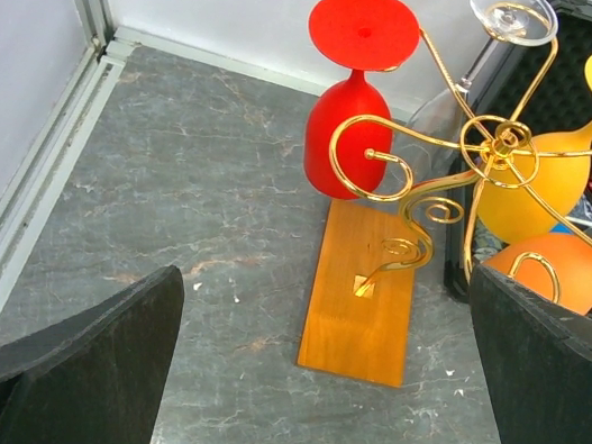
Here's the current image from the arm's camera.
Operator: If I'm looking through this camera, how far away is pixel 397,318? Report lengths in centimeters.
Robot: ~56.7 centimeters
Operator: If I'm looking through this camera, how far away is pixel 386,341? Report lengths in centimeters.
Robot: ~55.4 centimeters
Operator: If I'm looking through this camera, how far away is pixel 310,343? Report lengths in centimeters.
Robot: ~54.2 centimeters
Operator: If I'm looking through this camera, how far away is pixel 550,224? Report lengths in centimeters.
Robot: ~41.2 centimeters
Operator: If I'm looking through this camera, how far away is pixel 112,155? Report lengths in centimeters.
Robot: ~62.3 centimeters
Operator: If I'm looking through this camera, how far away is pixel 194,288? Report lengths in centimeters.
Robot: ~56.8 centimeters
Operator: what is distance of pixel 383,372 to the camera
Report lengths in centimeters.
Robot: ~53.9 centimeters
